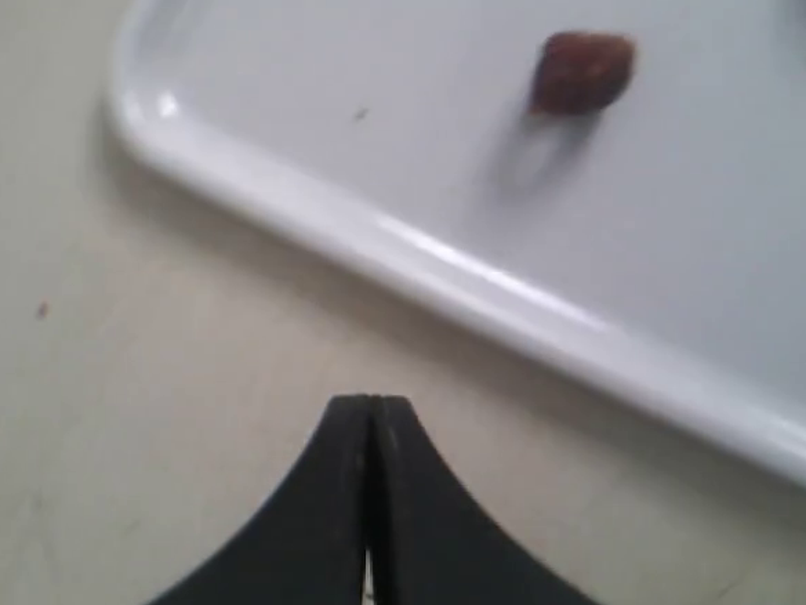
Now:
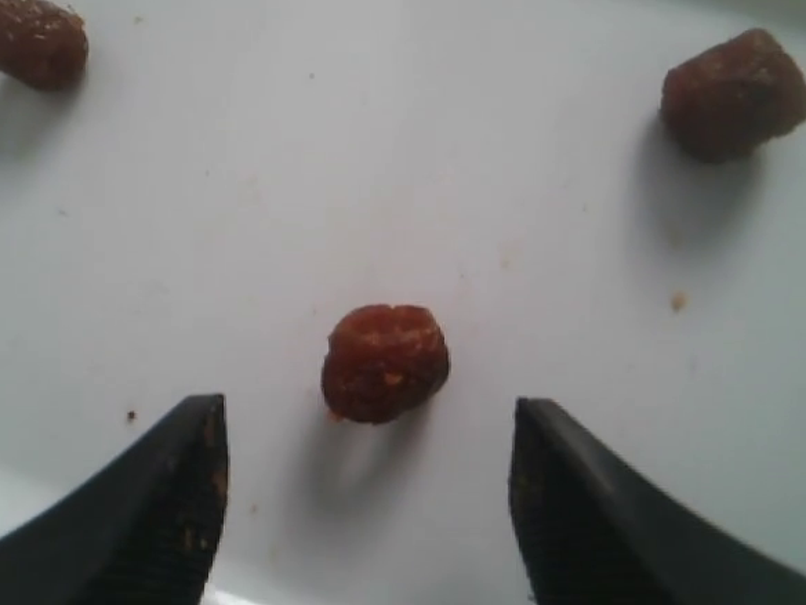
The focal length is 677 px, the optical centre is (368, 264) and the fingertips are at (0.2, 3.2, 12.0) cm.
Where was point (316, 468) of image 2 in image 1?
[503, 163]
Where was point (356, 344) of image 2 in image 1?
[573, 41]
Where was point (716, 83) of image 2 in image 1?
out of view
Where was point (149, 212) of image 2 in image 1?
out of view
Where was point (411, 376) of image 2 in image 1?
[608, 73]
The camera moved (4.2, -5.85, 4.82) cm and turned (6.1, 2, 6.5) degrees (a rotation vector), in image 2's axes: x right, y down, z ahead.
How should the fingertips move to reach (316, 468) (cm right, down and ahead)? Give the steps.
Same point in image 1: (503, 163)
Lens distortion: small
With the camera's turn undone = (503, 163) rotated by (-6.1, -2, -6.5) degrees = (469, 223)
Shift in y = 223 − 468 = -245 px
Pixels from centre = 223 − 264 = -41 px
Depth = (focal length × move down − pixels from centre × move ahead) / shift = (677 × (-5.85) − (-41) × 4.82) / (-245) = (-3960.45 − (-197.62)) / (-245) = -3762.83 / (-245) = 15.4 cm
Right of the camera = (x − centre x) × depth / focal length = (316 − 368) × 15.4 / 677 = -1.2 cm
Down from the camera = (y − centre y) × depth / focal length = (468 − 264) × 15.4 / 677 = 4.6 cm
Offset = (right, down, depth) − fingertips = (-1.2, 4.6, 15.4) − (0.2, 3.2, 12.0) = (-1.4, 1.4, 3.4) cm
Would the fingertips close on that exact spot? no
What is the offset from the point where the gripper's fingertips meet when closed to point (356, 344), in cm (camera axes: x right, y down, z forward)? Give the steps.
Same point in image 1: (573, 41)
Lens distortion: small
With the camera's turn undone = (573, 41) rotated by (-6.1, -2, -6.5) degrees = (520, 101)
Shift in y = 101 − 344 = -243 px
Pixels from centre = 101 − 264 = -163 px
Depth = (focal length × move down − pixels from centre × move ahead) / shift = (677 × (-5.85) − (-163) × 4.82) / (-243) = (-3960.45 − (-785.66)) / (-243) = -3174.79 / (-243) = 13.1 cm
Right of the camera = (x − centre x) × depth / focal length = (356 − 368) × 13.1 / 677 = -0.2 cm
Down from the camera = (y − centre y) × depth / focal length = (344 − 264) × 13.1 / 677 = 1.5 cm
Offset = (right, down, depth) − fingertips = (-0.2, 1.5, 13.1) − (0.2, 3.2, 12.0) = (-0.4, -1.7, 1.1) cm
Would the fingertips close on that exact spot? no
